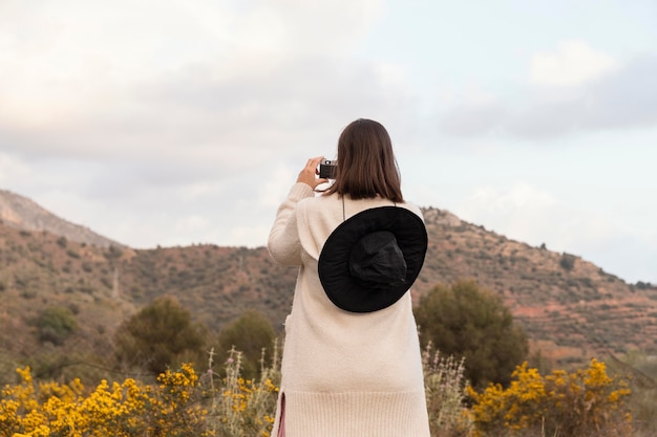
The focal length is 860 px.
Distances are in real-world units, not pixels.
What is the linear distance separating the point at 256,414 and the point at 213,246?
45044 mm

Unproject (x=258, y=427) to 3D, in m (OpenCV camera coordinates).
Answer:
(-0.53, 1.60, 6.57)

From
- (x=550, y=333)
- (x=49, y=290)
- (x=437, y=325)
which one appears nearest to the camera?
(x=437, y=325)

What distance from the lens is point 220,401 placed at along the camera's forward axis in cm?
703

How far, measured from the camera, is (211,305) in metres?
39.5

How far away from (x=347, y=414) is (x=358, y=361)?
0.81ft

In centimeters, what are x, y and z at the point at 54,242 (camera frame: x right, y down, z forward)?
(-1562, 137, 4894)

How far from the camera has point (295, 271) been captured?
140 ft

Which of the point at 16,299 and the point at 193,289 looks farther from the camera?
the point at 193,289

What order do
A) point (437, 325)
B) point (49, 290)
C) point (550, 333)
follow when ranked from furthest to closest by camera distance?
point (49, 290) > point (550, 333) > point (437, 325)

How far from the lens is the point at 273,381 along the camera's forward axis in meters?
8.22

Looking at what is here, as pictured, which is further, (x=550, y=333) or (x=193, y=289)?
(x=193, y=289)

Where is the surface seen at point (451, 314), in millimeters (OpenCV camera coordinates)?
(2187, 1712, 15242)

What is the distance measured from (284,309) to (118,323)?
6689 millimetres

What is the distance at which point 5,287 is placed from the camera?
34.4 metres

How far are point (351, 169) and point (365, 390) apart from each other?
96 cm

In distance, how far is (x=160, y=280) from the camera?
46.6 m

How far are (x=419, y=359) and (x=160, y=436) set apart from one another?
112 inches

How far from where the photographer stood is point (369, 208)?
12.3ft

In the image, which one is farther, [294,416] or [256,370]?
[256,370]

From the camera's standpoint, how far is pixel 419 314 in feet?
51.5

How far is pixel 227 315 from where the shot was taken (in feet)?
118

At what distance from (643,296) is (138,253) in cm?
2855
